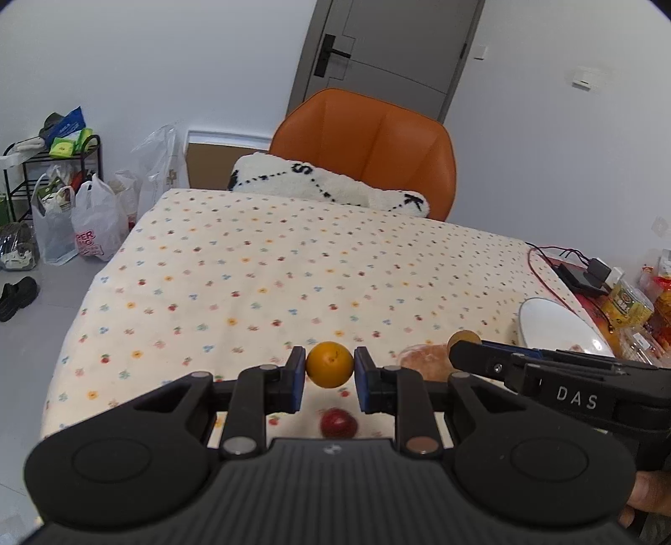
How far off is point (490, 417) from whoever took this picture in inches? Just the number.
2.6
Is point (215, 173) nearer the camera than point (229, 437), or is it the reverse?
point (229, 437)
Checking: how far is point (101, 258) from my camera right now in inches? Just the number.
45.0
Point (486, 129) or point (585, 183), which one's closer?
point (585, 183)
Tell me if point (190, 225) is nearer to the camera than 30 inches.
yes
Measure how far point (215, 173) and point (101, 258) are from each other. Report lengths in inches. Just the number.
27.4
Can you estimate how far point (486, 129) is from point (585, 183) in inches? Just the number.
25.0
